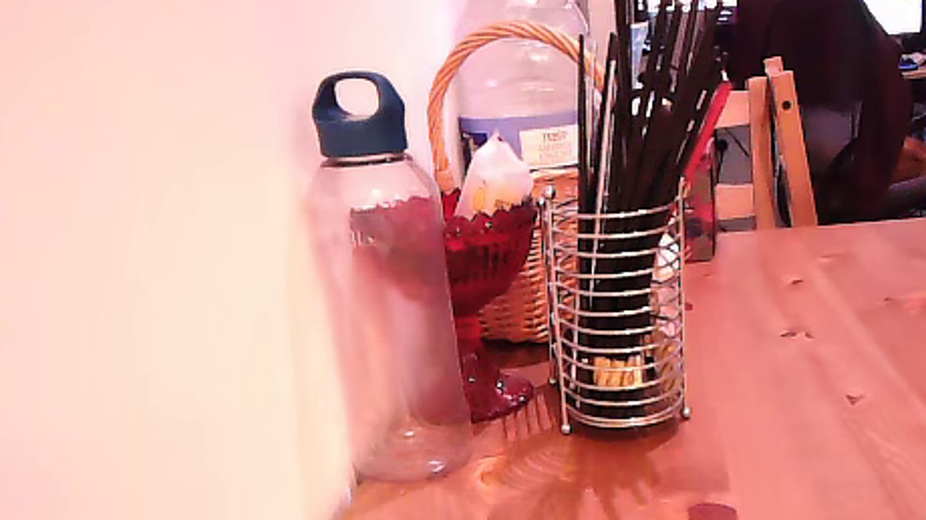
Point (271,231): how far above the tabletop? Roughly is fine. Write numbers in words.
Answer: one hundred eighty-six millimetres
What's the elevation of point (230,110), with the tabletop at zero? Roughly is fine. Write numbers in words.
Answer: two hundred fifty-one millimetres
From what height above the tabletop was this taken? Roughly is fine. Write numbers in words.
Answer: two hundred fifty-nine millimetres
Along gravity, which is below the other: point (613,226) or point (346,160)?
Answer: point (613,226)
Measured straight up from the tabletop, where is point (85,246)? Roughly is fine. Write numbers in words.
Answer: two hundred eleven millimetres
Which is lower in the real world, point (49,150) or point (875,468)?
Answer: point (875,468)
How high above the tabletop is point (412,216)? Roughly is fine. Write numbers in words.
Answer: one hundred eighty-one millimetres
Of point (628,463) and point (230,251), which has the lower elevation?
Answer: point (628,463)
